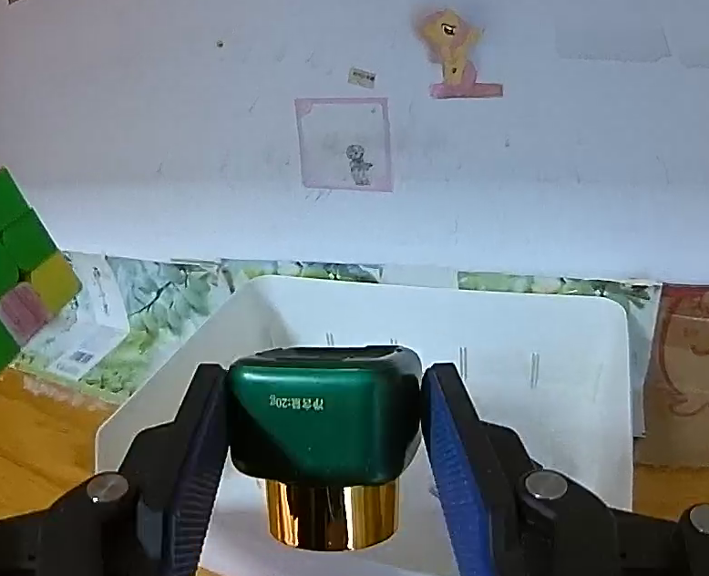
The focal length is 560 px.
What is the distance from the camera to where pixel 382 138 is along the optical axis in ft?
1.278

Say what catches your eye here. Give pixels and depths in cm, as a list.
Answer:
- smooth green jar (323,424): 10.3 cm

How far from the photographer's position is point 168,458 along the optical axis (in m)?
0.083

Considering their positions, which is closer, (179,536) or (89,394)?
(179,536)

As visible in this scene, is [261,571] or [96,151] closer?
[261,571]

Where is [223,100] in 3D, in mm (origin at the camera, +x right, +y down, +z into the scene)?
(-103, -147, 418)

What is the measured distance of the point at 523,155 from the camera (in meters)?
0.360

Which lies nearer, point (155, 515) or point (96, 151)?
point (155, 515)

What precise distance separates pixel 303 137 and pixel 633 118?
0.783 ft

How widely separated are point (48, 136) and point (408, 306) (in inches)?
15.79

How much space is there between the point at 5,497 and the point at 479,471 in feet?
1.496

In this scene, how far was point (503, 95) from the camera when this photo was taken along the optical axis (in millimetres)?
345

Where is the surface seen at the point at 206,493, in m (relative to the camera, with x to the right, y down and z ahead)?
(-0.025, 0.036, 0.090)

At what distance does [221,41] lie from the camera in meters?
0.392

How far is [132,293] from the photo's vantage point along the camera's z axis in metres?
0.566

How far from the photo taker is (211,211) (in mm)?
475

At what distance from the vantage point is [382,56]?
35.9 cm

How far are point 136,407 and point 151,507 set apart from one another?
0.313 meters
